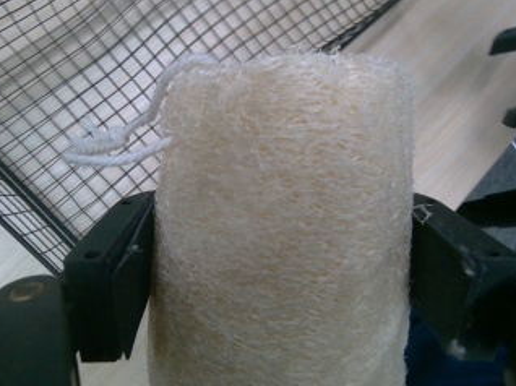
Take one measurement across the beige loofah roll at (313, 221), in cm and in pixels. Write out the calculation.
Physical size ≈ 5.9 cm
Endpoints: (155, 216), (412, 225)
Size in pixels = √((412 - 155)² + (225 - 216)²) = 257 px
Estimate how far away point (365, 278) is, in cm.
7.1
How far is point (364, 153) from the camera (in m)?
0.068
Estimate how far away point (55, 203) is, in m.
0.248
